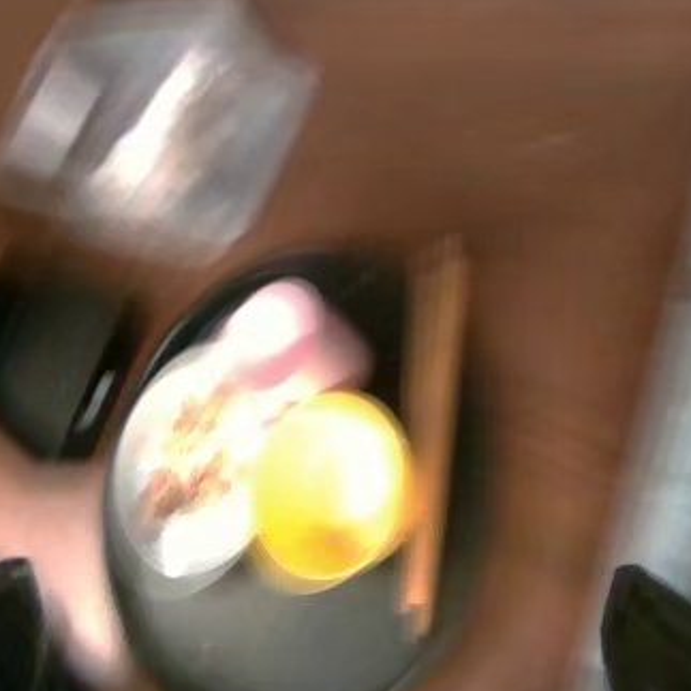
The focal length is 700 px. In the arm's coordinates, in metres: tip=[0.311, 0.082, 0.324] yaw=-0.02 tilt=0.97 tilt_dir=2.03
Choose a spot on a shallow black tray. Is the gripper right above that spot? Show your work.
Shallow black tray: pixel (270, 657)
Going straight down, the gripper lands at: (687, 622)
Offset right in the image ≈ -0.271 m
Offset up in the image ≈ -0.023 m
Image right, in the arm's axes = (cos(yaw), sin(yaw)) = (cos(-0.02), sin(-0.02)) = (1.000, -0.020)
Image up, in the arm's axes = (-sin(yaw), cos(yaw)) = (0.020, 1.000)
Move = offset right × image right + offset up × image up = -0.271 × (1.000, -0.020) + (-0.023) × (0.020, 1.000) = (-0.271, -0.018) m
New position = tip + move = (0.311, 0.082) + (-0.271, -0.018) = (0.040, 0.064) m
Length of the move = √((-0.271)² + (-0.018)²) = 0.272 m
Lined up (within 0.02 m)? 0.272 ≥ 0.02, so no
